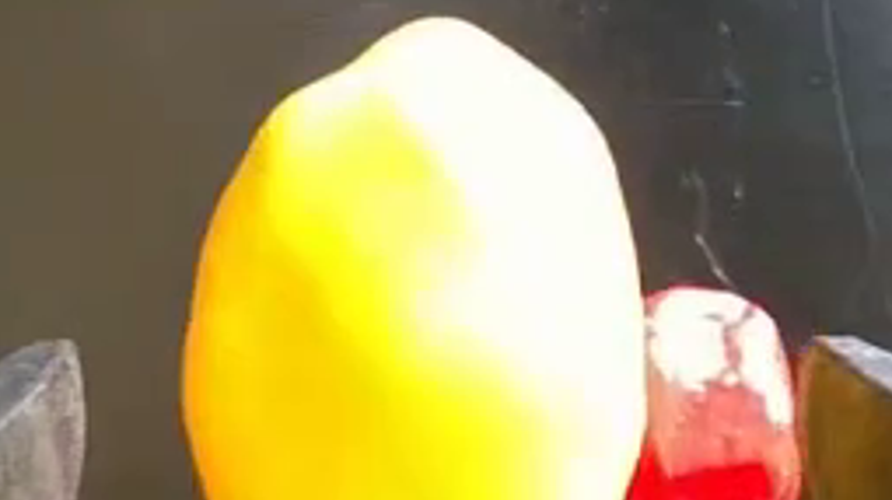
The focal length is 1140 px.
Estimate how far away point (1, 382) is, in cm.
9.2
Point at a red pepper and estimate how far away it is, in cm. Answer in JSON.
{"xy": [711, 424], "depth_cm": 14.9}
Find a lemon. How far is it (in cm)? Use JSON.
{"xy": [414, 340], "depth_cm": 12.3}
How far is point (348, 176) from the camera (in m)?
0.131
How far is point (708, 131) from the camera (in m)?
0.189
